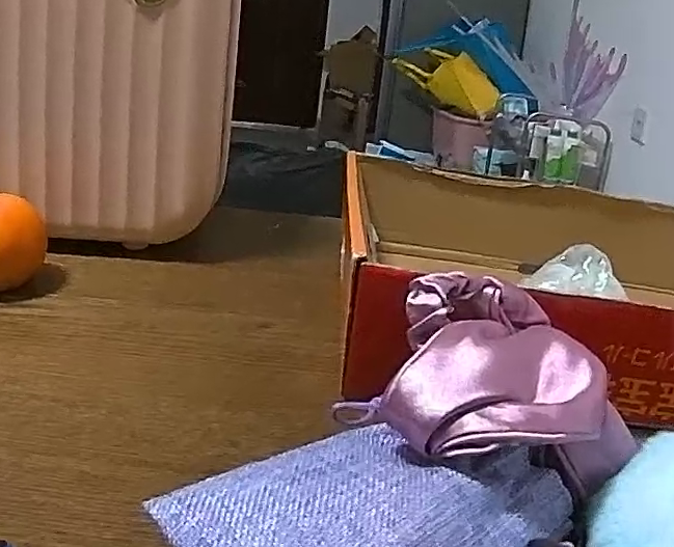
Operator: In terms of depth, which comes first from the camera: the spot at pixel (462, 65) or the spot at pixel (440, 178)?
(a) the spot at pixel (440, 178) (b) the spot at pixel (462, 65)
Robot: a
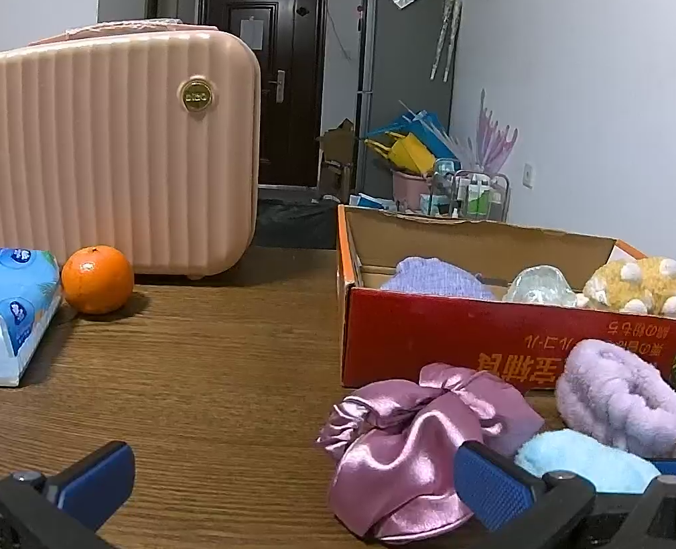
Operator: In terms of depth, which comes first from the camera: the spot at pixel (153, 297) or the spot at pixel (6, 5)?
(a) the spot at pixel (153, 297) (b) the spot at pixel (6, 5)
Robot: a
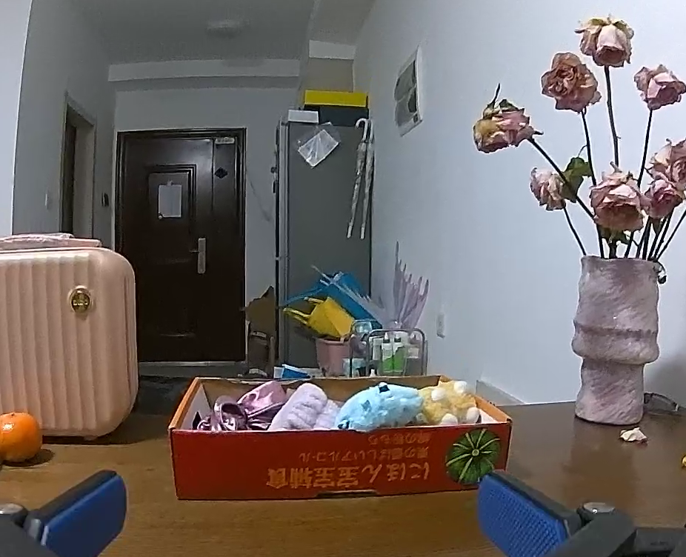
Operator: In terms of depth, which comes first from the camera: the spot at pixel (68, 466) or the spot at pixel (299, 349)?
(a) the spot at pixel (68, 466) (b) the spot at pixel (299, 349)
Robot: a
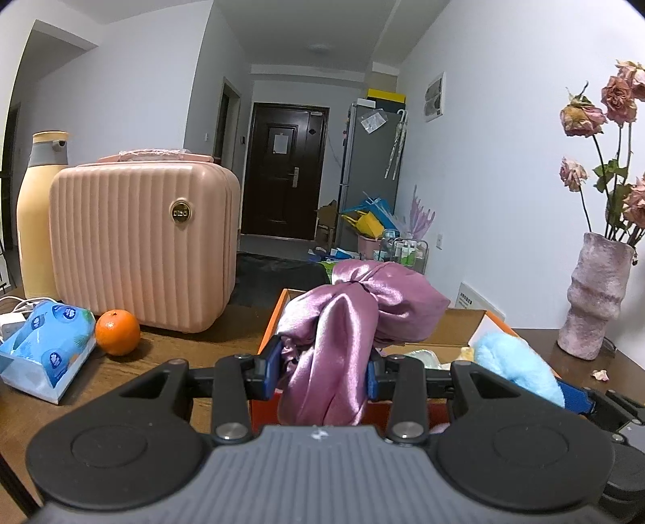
Operator: In terms of depth, which comes first from the camera: the spot at pixel (389, 122) or the spot at pixel (288, 191)?
(a) the spot at pixel (389, 122) (b) the spot at pixel (288, 191)
Robot: a
